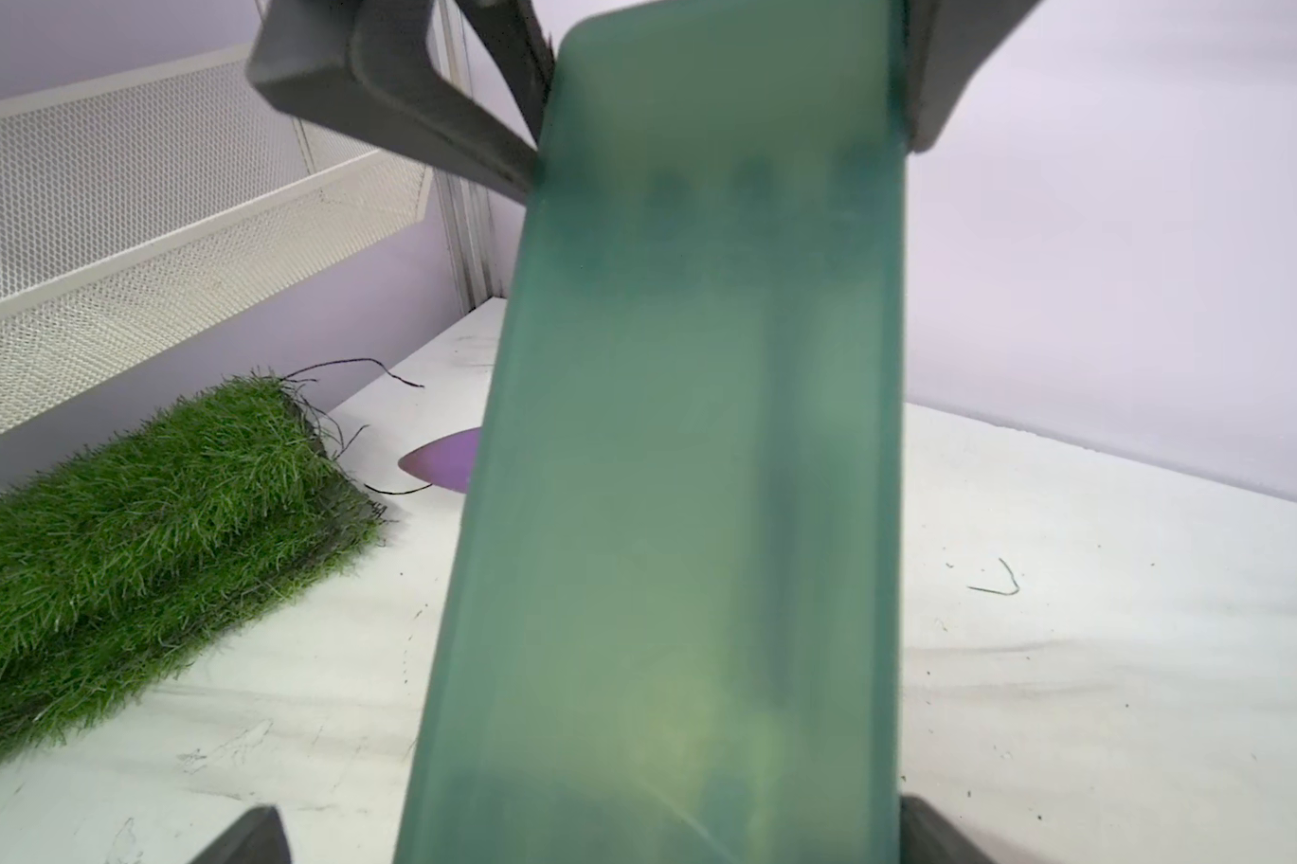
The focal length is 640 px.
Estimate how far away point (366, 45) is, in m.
0.090
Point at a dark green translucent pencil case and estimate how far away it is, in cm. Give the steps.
Pixel: (670, 557)
Edges: (466, 501), (900, 504)
Size in the image = sqrt((900 - 466)^2 + (504 - 501)^2) = 434 px
Actual size: about 6.7 cm
Distance = focal length * actual size / size in the image = 640 * 6.7 / 434 = 9.9 cm
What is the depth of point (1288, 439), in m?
0.368
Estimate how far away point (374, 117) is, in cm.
9.9
